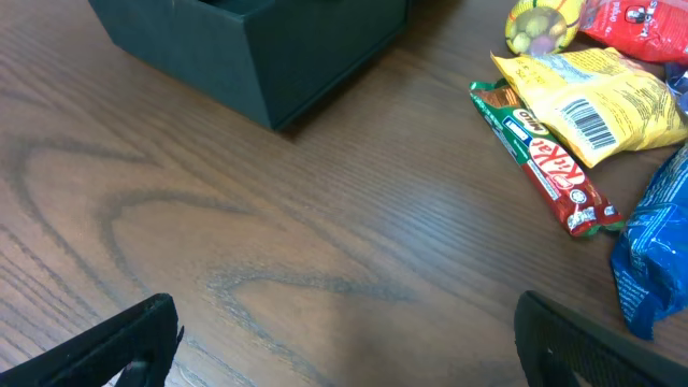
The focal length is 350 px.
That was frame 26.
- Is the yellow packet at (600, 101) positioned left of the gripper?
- no
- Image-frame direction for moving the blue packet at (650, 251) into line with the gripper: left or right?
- left
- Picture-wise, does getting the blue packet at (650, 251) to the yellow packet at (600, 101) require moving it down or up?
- up
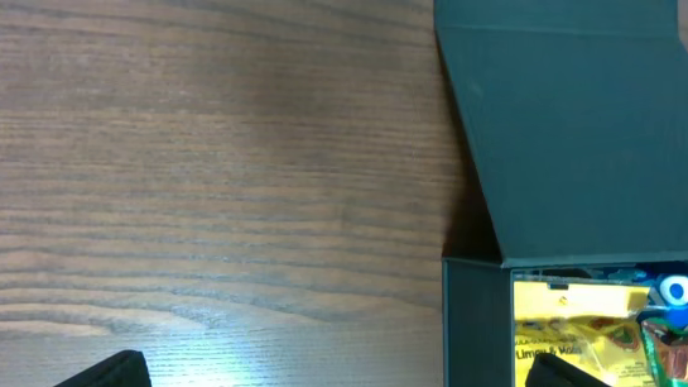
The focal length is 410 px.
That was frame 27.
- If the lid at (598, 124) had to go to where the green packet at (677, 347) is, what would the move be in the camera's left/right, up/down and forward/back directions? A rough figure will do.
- right: 3 cm / down: 14 cm / back: 3 cm
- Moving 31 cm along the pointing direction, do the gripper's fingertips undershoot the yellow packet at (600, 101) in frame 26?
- no
